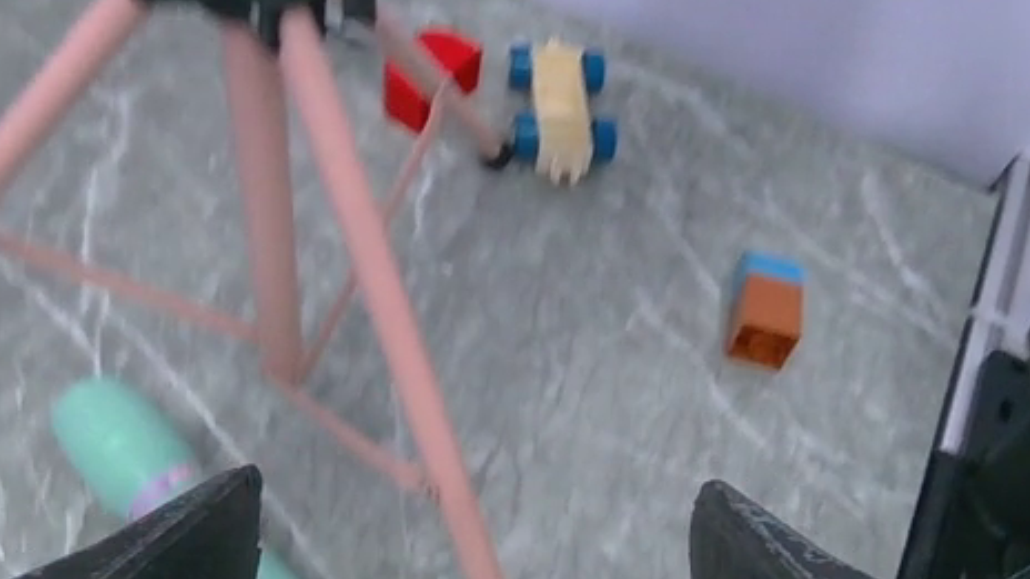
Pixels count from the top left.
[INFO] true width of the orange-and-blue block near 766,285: 3.8 cm
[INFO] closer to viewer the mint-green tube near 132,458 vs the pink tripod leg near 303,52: the pink tripod leg
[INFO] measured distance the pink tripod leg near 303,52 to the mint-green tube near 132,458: 21.5 cm
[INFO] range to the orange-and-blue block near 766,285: 52.3 cm
